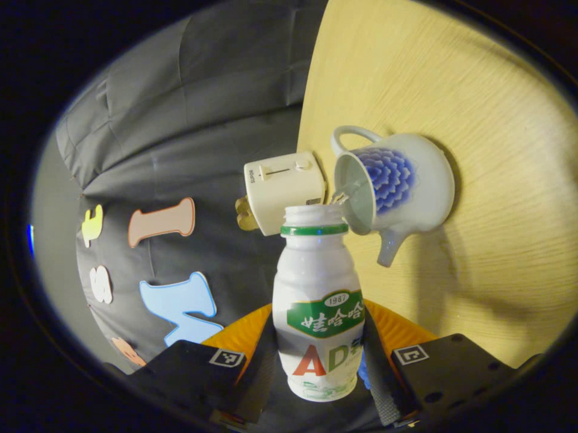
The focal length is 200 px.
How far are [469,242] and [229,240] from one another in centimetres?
66.6

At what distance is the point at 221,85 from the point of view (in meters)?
0.607

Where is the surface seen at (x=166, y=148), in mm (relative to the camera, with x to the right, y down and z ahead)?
(-604, -365, 742)

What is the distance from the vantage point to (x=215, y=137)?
0.772 metres

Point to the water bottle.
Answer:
(318, 300)

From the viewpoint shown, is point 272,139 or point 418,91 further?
point 272,139

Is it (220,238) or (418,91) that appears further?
(220,238)

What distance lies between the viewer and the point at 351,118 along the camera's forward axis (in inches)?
9.46

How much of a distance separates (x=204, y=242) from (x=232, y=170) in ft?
1.104

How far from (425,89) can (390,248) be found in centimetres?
15.2

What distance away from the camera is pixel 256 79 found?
611 mm

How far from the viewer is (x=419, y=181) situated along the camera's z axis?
103mm

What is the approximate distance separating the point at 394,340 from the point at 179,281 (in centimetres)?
72.1

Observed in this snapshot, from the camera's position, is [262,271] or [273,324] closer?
[273,324]

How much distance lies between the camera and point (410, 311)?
0.179 meters

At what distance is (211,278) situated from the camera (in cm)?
60.2

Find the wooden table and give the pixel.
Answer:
(501, 180)

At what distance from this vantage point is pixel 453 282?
115mm

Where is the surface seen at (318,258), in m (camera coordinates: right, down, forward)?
(0.013, 0.022, 0.089)

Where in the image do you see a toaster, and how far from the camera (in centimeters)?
(283, 183), 40.6 centimeters

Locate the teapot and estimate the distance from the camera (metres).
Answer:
[396,183], 0.103 metres
